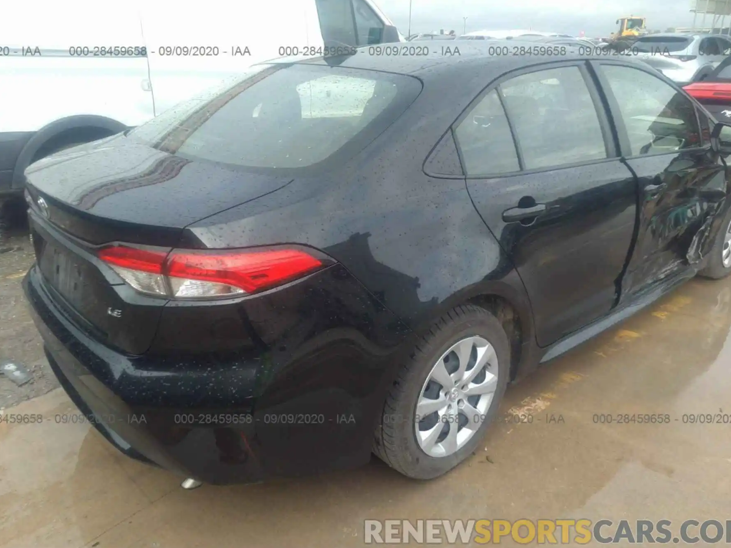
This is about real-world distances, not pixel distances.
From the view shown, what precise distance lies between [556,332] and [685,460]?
75 cm

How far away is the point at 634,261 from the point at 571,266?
65cm

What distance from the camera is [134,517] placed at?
2245 millimetres

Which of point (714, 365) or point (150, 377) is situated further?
point (714, 365)

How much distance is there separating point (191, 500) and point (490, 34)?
580 inches

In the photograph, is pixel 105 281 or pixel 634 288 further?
pixel 634 288

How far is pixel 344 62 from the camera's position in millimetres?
2655

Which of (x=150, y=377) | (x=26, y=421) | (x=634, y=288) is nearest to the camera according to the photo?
(x=150, y=377)

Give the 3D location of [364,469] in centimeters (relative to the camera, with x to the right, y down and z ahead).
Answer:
(0, 80, 250)

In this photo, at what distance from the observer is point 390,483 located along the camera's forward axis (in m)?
2.44

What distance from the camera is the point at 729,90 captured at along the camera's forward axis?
19.5 feet

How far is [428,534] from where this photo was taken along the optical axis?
2223 millimetres

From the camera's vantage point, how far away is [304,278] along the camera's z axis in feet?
5.93

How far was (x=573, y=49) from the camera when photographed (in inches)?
118

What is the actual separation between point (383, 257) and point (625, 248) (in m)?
1.59

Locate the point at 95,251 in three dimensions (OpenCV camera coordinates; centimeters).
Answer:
(-82, -7, 188)

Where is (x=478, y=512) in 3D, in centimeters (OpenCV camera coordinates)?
(43, 90, 231)

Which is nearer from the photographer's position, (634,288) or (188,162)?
(188,162)

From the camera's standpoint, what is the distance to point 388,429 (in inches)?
85.5

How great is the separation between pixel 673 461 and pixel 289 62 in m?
2.45

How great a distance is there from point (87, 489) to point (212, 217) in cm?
131

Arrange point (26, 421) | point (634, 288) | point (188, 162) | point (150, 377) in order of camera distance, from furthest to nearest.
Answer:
point (634, 288), point (26, 421), point (188, 162), point (150, 377)

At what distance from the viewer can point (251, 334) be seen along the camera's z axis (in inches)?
69.7
